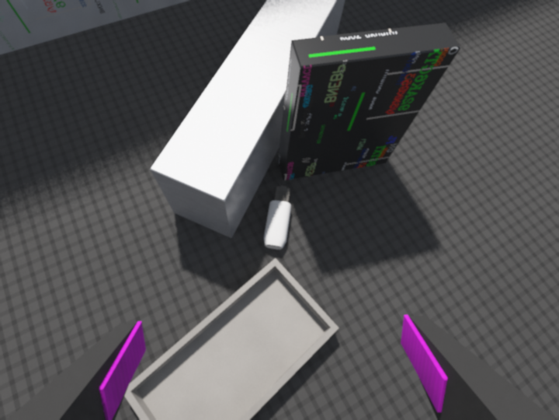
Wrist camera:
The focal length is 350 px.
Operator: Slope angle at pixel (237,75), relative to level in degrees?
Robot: 0
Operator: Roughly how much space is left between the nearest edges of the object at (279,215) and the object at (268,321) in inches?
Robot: 0.5
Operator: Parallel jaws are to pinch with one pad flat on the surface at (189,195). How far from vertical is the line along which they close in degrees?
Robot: 90
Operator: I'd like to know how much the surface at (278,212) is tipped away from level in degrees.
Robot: 1
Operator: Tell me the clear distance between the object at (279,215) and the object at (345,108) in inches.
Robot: 0.4
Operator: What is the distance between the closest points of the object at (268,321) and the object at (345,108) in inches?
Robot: 3.0
